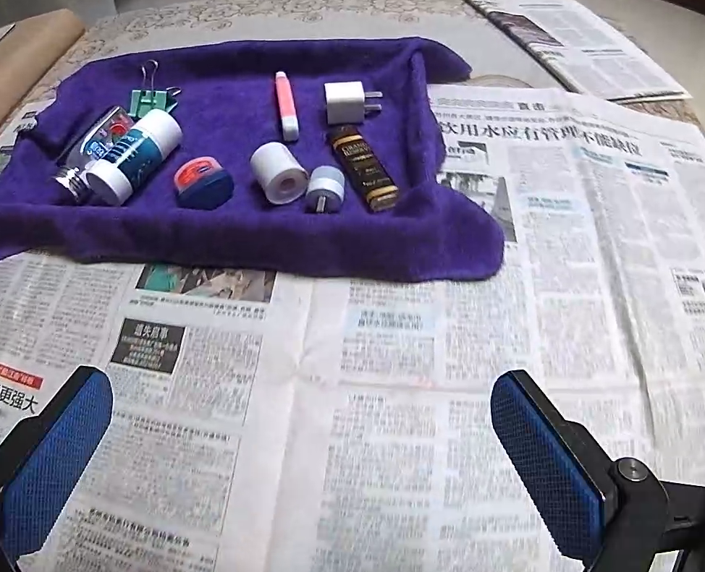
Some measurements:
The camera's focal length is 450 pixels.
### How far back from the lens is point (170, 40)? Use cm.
43.6 centimeters from the camera.

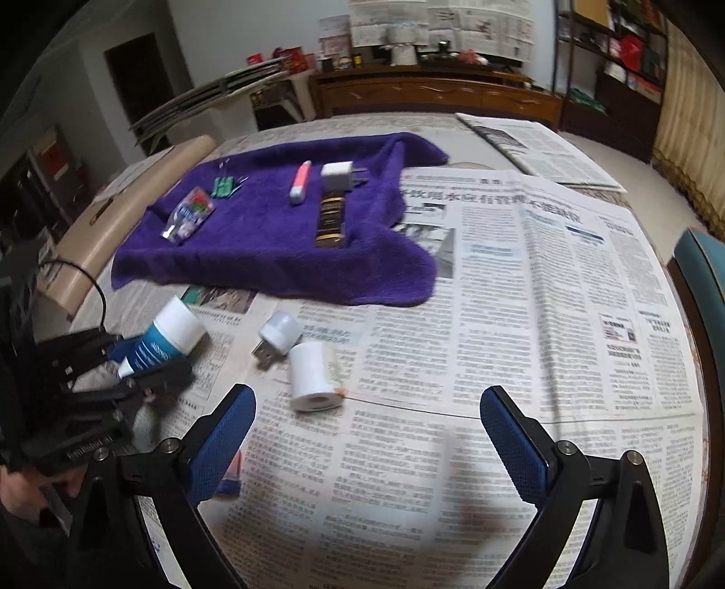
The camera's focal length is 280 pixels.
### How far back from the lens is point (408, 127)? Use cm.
38.5 centimeters from the camera.

